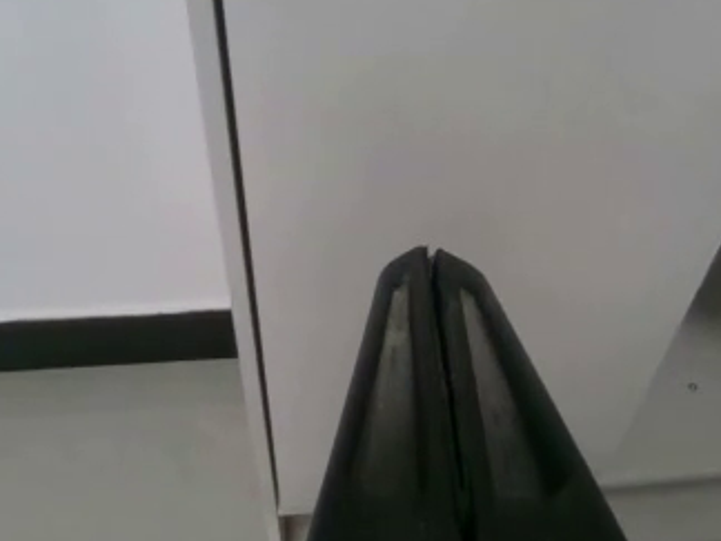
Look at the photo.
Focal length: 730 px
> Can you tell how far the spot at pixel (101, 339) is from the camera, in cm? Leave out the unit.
73.9
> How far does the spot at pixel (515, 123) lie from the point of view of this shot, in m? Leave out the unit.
0.309
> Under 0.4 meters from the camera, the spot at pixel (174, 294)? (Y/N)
N
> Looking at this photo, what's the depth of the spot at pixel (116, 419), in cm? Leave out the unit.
72.2
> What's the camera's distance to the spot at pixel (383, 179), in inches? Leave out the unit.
12.6
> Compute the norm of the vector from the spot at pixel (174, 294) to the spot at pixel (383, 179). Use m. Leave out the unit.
0.453
